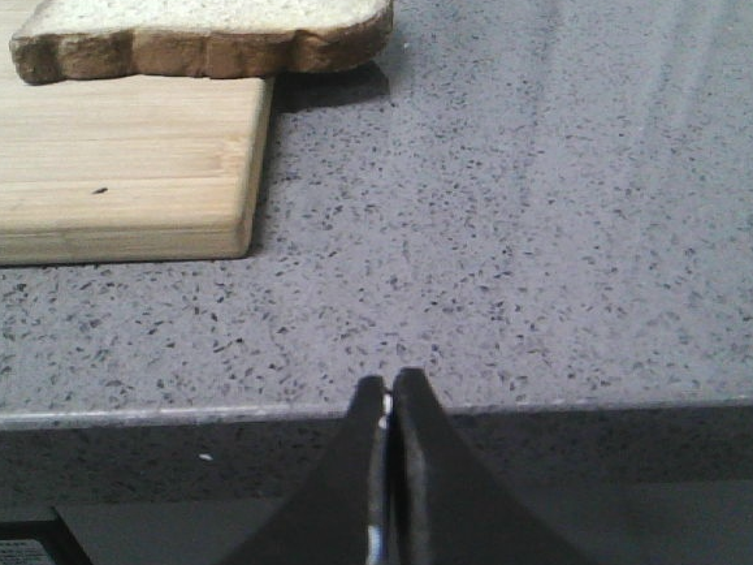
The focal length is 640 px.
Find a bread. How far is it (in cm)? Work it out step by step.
Position in the image: (210, 8)
Endpoints: (31, 17), (392, 8)
Apparent span = √((392 − 31)² + (17 − 8)²) = 361 px
Real span ≈ 13.8 cm
Depth = focal length × real span ÷ apparent span = 640 × 13.8 ÷ 361 = 24.5 cm
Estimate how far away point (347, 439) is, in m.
0.09
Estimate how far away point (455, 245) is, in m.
0.20
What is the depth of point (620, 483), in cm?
17.3
